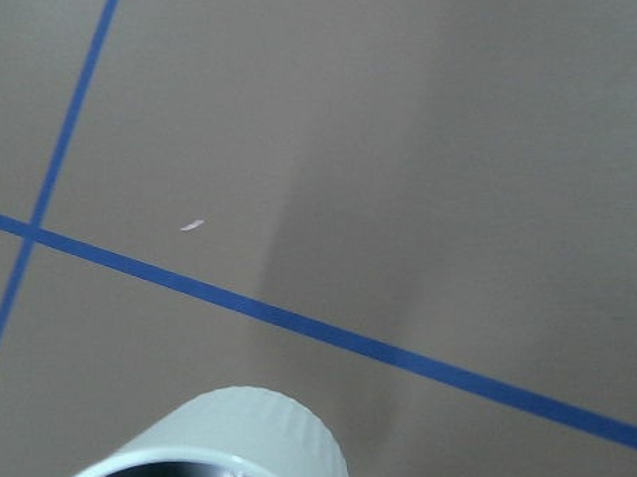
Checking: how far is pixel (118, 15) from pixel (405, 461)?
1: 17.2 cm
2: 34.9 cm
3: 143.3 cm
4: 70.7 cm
2: 34.9 cm
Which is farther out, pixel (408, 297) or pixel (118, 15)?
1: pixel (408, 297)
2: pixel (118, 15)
2: pixel (118, 15)
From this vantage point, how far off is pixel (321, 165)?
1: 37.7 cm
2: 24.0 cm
1: 37.7 cm
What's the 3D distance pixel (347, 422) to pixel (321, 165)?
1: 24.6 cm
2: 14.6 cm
2: 14.6 cm
